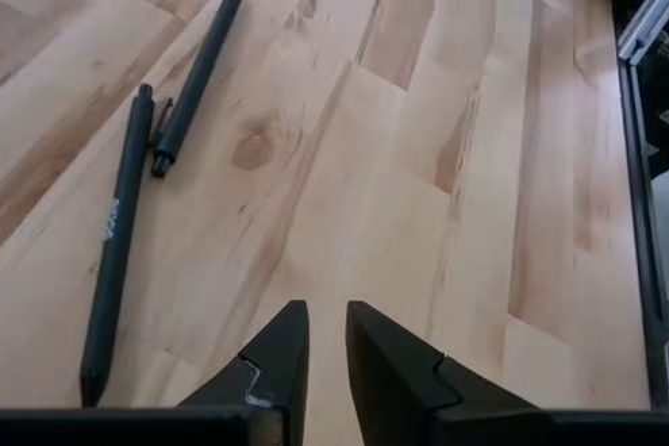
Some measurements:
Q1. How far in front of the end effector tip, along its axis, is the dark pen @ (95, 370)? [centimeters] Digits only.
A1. 3.0

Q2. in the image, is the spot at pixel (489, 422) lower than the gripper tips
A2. yes

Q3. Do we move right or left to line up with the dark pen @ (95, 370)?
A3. left

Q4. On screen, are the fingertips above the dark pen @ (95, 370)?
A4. yes

